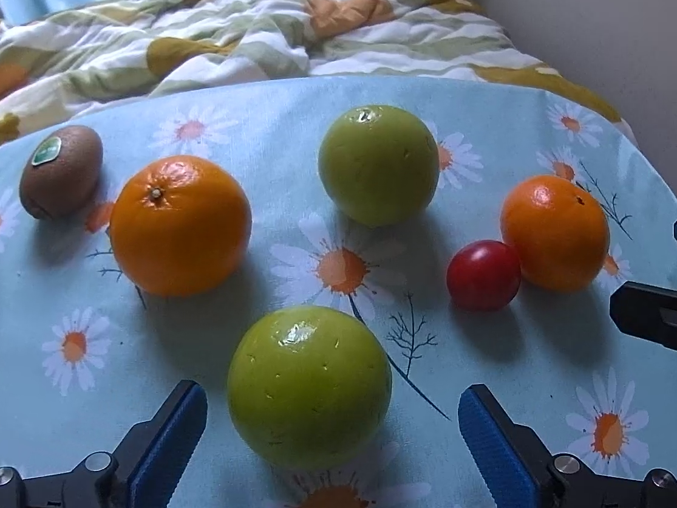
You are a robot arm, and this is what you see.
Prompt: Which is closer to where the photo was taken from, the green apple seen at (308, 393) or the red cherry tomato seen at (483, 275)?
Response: That would be the green apple.

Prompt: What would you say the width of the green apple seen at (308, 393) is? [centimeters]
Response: Something like 4.8 centimeters.

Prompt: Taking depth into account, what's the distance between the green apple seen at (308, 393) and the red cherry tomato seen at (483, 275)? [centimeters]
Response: approx 9.0 centimeters

